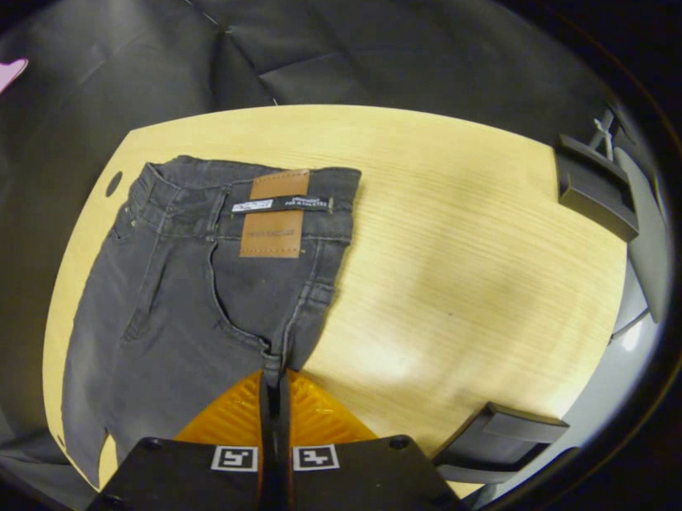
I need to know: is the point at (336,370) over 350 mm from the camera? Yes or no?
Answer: no
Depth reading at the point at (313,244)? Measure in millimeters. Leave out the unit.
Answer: 164
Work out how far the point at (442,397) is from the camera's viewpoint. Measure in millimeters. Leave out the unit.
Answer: 120
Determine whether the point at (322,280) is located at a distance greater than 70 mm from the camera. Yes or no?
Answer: yes
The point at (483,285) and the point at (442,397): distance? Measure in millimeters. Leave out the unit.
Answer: 70
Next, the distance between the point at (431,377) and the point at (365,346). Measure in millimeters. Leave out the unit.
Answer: 43
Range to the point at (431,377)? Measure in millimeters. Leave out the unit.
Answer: 127
